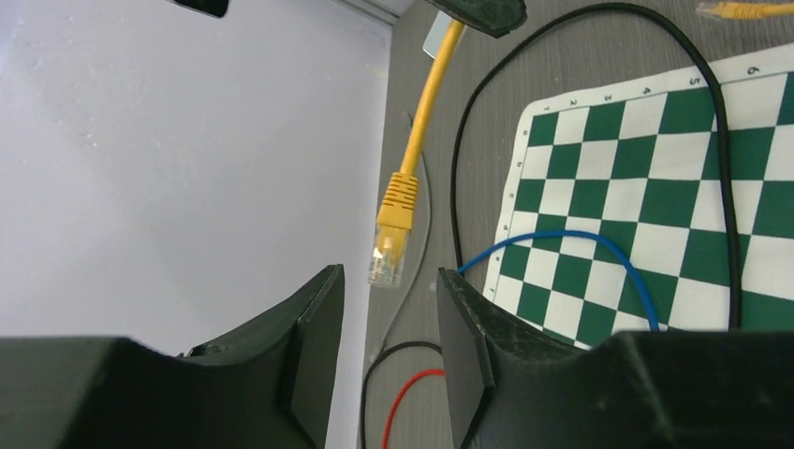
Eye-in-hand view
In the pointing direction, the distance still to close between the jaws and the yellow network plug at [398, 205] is 0.020 metres.
